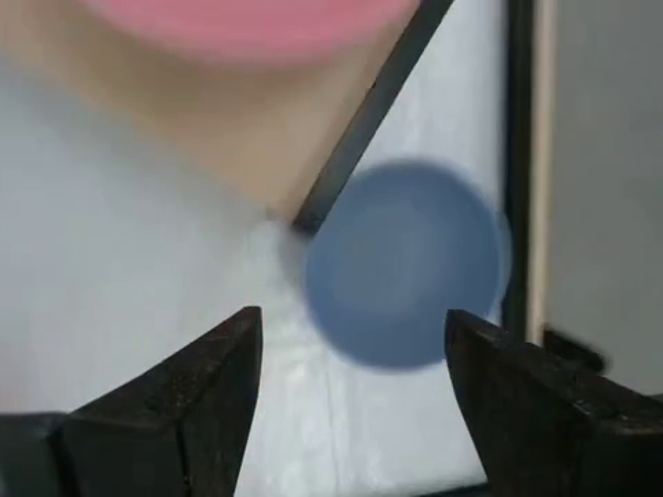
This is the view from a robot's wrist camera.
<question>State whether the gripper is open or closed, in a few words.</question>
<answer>The gripper is open.</answer>
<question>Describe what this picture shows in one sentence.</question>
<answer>A blurry view past two dark gripper fingers shows a round blue dish on a whitish surface, with part of a pink rounded object and a tan panel with a black edge above it.</answer>
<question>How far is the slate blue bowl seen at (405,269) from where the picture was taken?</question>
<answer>0.400 metres</answer>
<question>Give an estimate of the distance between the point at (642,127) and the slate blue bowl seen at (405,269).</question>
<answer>1.185 metres</answer>
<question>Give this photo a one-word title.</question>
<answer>Dishes</answer>
